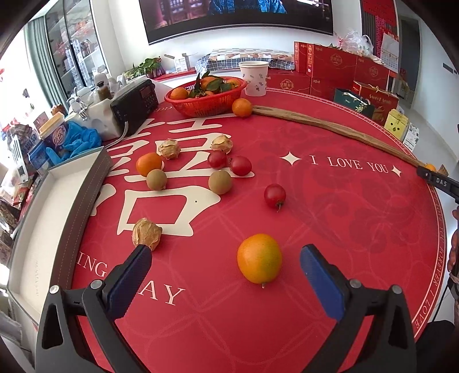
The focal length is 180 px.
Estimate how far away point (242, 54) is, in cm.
114.1
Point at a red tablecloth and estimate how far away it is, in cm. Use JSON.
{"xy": [330, 218], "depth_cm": 15.5}
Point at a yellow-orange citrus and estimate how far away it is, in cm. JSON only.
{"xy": [260, 258], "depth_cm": 11.5}
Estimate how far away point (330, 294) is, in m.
0.065
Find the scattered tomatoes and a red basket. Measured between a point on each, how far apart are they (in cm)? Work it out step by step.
Scattered tomatoes: pixel (274, 196), depth ~ 16.1 cm
Red basket: pixel (206, 106), depth ~ 28.7 cm
Offset across the image ~ 17.9 cm
Depth offset = 28.7 - 16.1 = 12.6 cm
Total distance = sqrt(offset across the image**2 + depth offset**2) = sqrt(17.9**2 + 12.6**2) = 21.9 cm
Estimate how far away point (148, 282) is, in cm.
13.7
